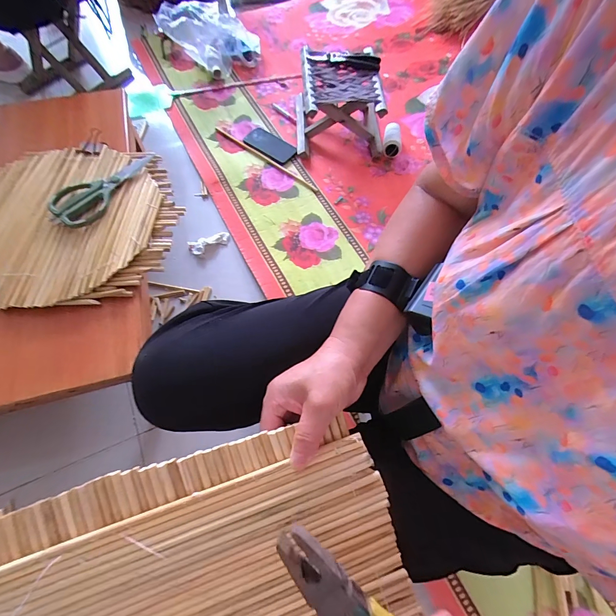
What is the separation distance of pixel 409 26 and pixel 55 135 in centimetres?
124.1

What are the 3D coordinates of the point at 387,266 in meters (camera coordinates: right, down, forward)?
(0.080, -0.041, 0.330)

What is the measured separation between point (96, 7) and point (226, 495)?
1272mm

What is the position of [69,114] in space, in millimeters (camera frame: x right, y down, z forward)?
(-509, -412, 704)

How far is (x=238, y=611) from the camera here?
0.264 meters

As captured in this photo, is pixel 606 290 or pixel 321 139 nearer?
pixel 606 290

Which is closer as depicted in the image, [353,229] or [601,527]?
[601,527]

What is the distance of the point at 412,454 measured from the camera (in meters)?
0.340

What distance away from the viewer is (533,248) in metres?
0.200

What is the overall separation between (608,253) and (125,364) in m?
0.546

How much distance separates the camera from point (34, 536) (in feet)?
0.825

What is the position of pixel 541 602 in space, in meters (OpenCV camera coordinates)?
(0.404, 0.511, 0.572)

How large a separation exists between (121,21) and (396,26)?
1.086 meters

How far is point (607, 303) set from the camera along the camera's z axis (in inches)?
6.65

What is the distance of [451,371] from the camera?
0.282m

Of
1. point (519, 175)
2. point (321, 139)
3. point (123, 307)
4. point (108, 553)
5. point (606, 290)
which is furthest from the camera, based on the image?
point (321, 139)

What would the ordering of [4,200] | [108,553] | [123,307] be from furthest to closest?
[4,200]
[123,307]
[108,553]

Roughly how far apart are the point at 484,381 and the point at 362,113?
1022 mm

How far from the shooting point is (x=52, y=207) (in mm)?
569

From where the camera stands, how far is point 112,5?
1.272m

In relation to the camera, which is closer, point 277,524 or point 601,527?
point 601,527

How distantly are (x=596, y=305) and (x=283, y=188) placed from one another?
2.804 feet

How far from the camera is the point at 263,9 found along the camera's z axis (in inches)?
47.50
